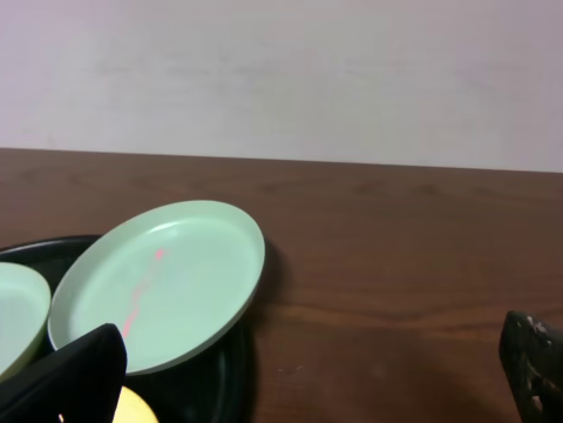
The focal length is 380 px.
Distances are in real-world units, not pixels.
Distance (the spot at (239, 262), the spot at (70, 56)):
49.0 cm
sensor-to-spot at (239, 262) distance:
34.2 cm
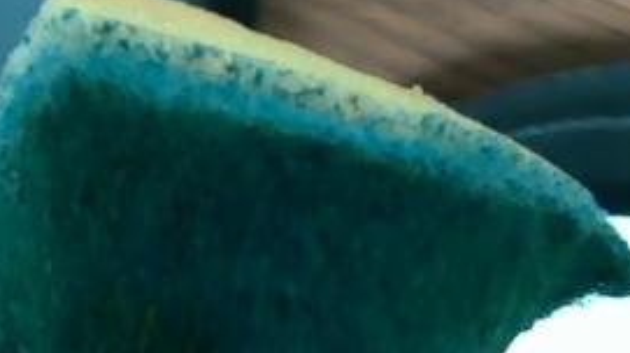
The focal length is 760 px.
Distance (the spot at (91, 342), the spot at (610, 3)):
26.4 cm
sensor-to-spot at (112, 231) distance:
5.7 cm
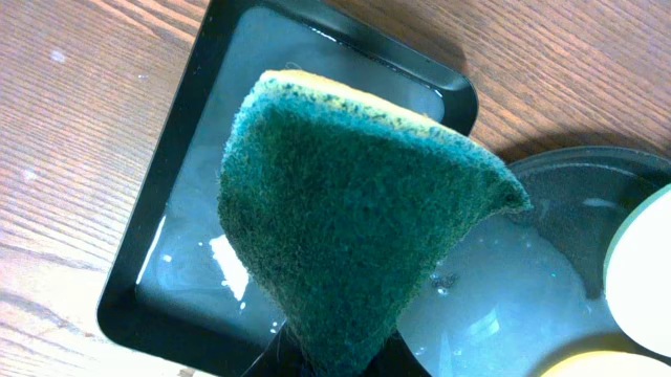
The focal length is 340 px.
Distance (the spot at (175, 178), the spot at (185, 242)):
5.2 cm
sensor-to-spot at (202, 180) distance:
26.1 cm
